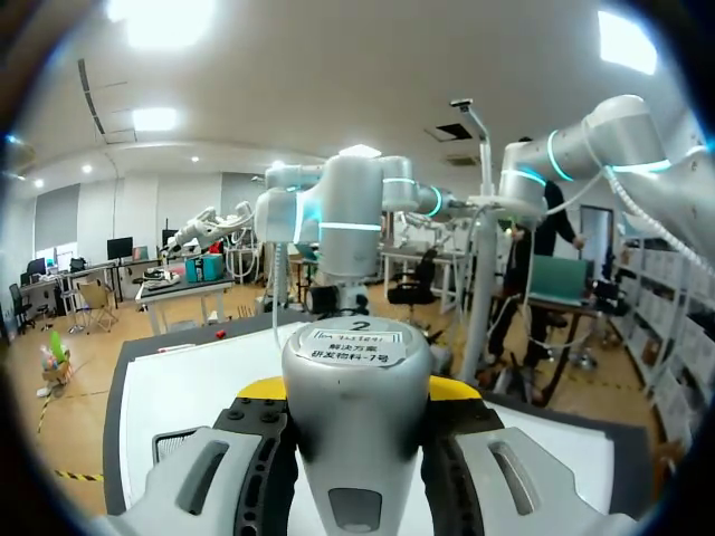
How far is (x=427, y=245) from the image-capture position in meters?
4.382

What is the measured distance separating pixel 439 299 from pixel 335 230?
357.2 cm

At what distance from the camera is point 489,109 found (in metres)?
1.957

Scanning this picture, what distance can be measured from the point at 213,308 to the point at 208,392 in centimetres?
303.5

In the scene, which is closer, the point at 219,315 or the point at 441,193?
the point at 441,193

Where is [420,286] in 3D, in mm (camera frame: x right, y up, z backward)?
(589, -101, -2397)

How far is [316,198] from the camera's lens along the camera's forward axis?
400 mm

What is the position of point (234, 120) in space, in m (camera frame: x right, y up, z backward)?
(-1.749, 2.119, -2.320)

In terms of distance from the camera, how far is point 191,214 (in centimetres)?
380.1

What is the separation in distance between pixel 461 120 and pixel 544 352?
290.2cm

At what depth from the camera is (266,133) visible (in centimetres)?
293.8

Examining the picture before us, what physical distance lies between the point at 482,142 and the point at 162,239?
15.986ft

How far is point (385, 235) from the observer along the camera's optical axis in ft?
17.100

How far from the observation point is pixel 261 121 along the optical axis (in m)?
2.522

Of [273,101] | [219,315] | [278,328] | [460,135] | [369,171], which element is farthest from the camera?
[460,135]

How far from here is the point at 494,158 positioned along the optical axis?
135.06 inches

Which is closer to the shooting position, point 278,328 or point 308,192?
point 308,192

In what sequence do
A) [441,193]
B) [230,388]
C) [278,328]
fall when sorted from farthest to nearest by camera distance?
[441,193], [278,328], [230,388]

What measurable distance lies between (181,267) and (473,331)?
2050 mm

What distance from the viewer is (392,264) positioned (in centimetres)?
440.6

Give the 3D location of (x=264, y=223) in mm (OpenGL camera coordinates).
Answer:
(-178, 94, -390)

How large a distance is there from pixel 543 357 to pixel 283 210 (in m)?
2.452

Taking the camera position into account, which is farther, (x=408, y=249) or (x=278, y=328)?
(x=408, y=249)
